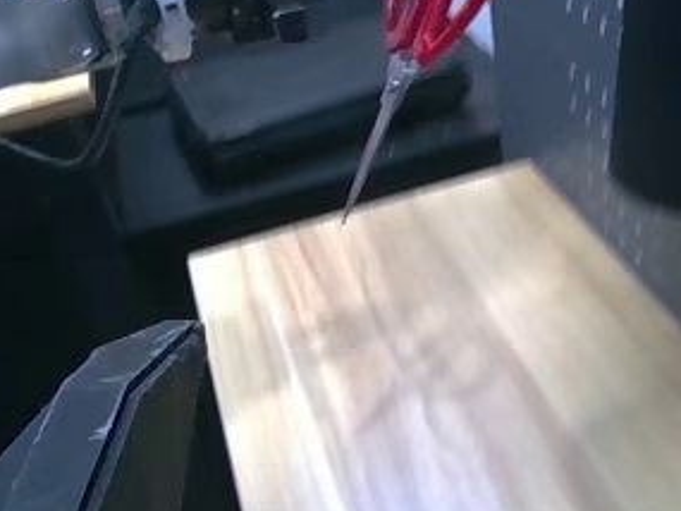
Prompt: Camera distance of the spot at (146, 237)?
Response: The depth is 40.1 in.

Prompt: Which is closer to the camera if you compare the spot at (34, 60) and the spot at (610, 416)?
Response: The nearer one is the spot at (34, 60).

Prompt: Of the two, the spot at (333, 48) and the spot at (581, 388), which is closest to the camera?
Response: The spot at (581, 388) is nearer.

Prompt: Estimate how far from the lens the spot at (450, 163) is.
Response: The depth is 43.5 in.

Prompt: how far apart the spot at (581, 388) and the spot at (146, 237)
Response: About 23.0 in.

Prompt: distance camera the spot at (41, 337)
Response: Its depth is about 37.7 in.

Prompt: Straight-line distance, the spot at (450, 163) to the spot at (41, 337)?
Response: Estimated: 19.2 in.

